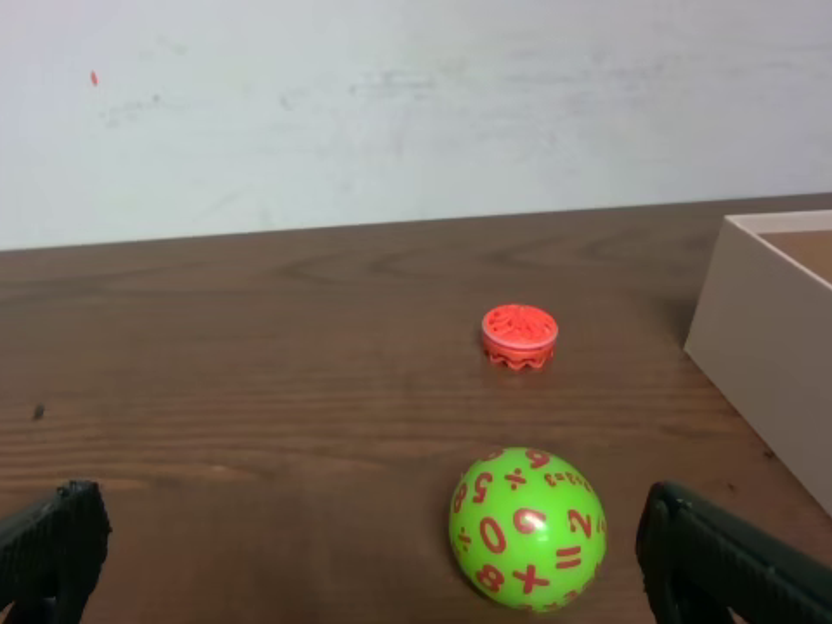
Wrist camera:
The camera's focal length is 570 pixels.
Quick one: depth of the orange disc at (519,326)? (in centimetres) 39
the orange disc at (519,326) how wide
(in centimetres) 5
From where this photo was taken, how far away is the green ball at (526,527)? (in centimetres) 21
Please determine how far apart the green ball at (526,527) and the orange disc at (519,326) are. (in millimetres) 198
